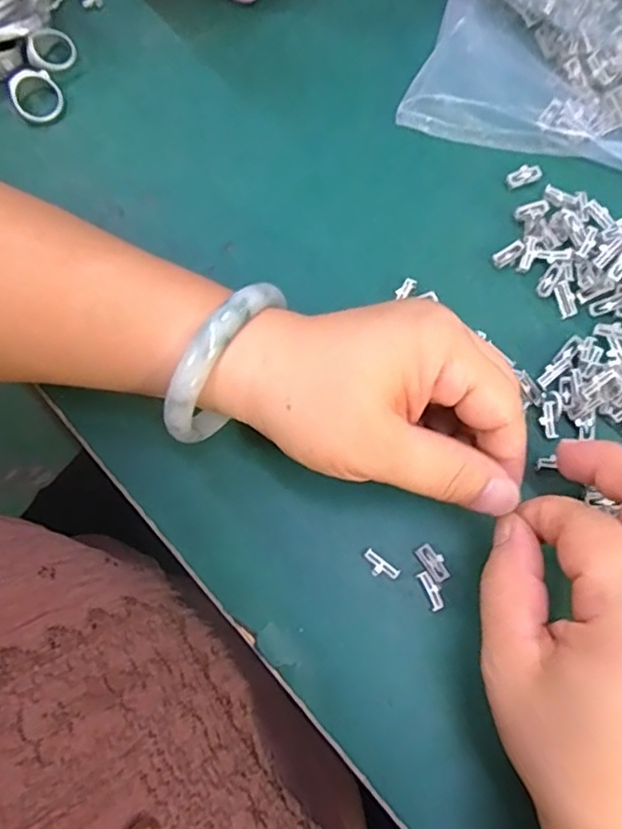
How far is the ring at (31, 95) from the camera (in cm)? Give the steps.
Edge pixels: (9, 96), (64, 96)
Actual size ≈ 2.8 cm
Size in the image = 64 - 9 = 55 px
Focal length ≈ 620 px
Distance = focal length × actual size / size in the image = 620 × 2.8 / 55 = 31.6 cm
